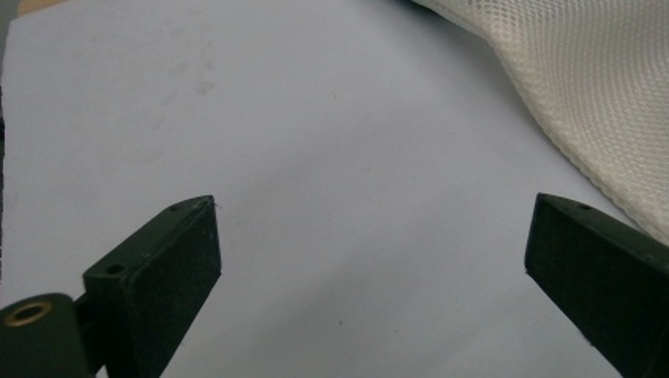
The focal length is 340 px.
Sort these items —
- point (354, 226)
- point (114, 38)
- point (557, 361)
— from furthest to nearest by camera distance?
point (114, 38) → point (354, 226) → point (557, 361)

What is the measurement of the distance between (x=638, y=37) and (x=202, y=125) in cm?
24.3

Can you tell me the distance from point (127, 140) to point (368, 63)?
0.15 metres

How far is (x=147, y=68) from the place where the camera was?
230 mm

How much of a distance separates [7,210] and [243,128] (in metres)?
0.13

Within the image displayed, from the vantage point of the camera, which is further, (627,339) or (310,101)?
(310,101)

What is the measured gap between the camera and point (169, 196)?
172 mm

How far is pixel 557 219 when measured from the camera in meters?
0.08

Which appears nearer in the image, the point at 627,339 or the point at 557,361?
the point at 627,339

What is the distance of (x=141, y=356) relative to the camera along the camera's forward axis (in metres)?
0.06

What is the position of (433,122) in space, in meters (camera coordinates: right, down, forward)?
(0.051, -0.035, 0.178)

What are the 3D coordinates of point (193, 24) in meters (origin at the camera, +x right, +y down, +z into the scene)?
(-0.104, -0.122, 0.251)

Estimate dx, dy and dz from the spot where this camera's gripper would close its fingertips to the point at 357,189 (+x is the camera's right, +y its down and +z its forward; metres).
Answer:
(0.001, -0.007, 0.048)

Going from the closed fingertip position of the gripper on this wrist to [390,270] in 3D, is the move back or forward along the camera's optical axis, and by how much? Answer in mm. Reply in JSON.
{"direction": "forward", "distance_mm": 27}

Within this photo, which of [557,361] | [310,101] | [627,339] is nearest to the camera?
[627,339]

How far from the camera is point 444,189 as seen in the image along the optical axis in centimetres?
15.7

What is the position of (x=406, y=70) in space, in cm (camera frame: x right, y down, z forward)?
(4.2, -7.0, 20.0)

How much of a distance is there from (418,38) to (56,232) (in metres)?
0.23

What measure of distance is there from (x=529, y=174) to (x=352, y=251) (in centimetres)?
8.9

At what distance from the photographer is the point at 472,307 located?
0.13 meters

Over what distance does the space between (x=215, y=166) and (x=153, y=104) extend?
0.232 feet

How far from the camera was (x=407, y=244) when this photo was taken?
5.70 inches

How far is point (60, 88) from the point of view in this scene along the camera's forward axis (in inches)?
9.02

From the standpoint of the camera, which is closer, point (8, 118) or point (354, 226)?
point (354, 226)

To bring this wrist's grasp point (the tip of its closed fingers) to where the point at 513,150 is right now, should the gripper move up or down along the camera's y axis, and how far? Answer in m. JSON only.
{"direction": "up", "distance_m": 0.026}

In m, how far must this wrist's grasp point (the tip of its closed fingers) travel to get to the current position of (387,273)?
0.04

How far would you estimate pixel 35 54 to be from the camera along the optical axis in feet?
0.83
